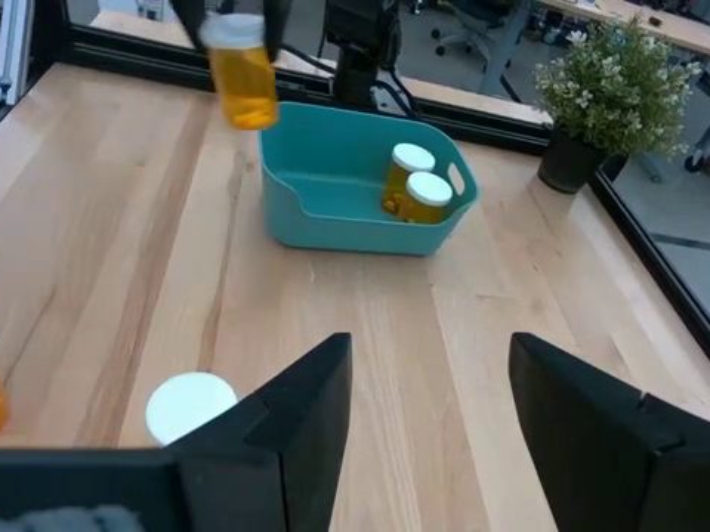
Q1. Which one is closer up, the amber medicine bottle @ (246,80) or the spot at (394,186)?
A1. the amber medicine bottle @ (246,80)

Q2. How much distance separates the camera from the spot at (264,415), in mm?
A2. About 67 mm.

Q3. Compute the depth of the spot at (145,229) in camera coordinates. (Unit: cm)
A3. Close to 42.5 cm.

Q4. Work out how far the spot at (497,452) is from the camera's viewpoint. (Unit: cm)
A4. Close to 34.5 cm.

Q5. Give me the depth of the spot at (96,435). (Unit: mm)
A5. It's roughly 297 mm from the lens.

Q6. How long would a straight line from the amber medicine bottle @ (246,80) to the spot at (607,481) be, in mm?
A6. 322 mm or so.

